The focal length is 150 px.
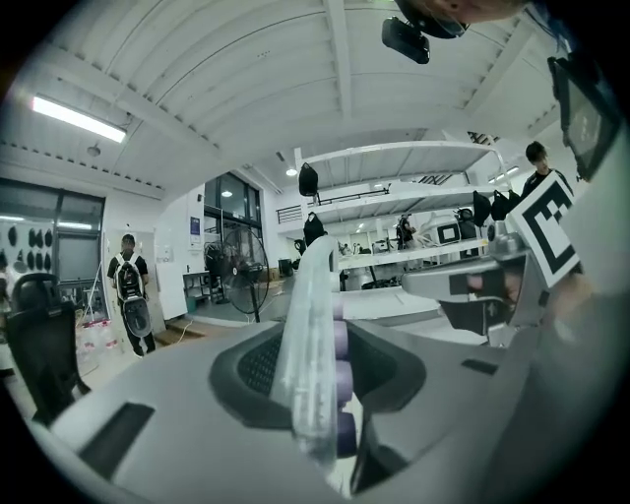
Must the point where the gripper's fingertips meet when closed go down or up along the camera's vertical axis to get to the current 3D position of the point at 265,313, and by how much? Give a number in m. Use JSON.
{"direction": "down", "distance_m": 1.022}

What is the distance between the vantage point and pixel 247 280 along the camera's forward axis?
4.280 ft

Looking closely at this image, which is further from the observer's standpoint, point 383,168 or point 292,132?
point 292,132

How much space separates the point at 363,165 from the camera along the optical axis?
4.012 ft

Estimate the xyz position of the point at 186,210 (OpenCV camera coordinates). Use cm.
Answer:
(-308.7, -95.3, 282.9)

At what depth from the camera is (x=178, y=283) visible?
2.188 metres

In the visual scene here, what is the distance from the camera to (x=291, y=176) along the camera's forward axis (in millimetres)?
6665

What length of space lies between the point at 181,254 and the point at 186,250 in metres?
0.169

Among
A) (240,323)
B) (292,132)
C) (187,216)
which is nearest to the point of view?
(292,132)

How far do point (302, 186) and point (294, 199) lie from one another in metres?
6.913

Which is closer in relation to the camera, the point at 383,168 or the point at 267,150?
the point at 383,168

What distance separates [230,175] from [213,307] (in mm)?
4768

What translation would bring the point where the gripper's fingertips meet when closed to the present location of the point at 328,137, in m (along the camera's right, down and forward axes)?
(0.152, -1.524, 1.553)

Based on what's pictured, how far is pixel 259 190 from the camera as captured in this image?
21.757 ft

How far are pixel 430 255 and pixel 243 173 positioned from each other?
6.349 m

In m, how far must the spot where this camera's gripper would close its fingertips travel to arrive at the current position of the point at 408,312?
1.013

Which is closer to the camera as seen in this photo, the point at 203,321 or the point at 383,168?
the point at 383,168

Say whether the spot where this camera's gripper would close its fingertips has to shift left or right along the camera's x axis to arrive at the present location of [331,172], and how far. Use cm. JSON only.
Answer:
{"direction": "right", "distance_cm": 13.6}

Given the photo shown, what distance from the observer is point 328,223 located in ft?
5.290

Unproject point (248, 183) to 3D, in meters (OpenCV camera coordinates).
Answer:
(-2.981, -2.945, 5.937)

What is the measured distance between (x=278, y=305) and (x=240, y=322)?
884 mm

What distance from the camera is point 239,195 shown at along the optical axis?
5338 mm

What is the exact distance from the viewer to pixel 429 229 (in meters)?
1.045

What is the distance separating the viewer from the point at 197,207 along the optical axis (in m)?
3.157

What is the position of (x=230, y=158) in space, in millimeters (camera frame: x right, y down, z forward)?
(-1269, -1360, 1838)

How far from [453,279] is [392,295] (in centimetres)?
128.7

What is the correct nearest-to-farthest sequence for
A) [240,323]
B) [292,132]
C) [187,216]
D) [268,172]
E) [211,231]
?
[292,132] < [240,323] < [187,216] < [211,231] < [268,172]
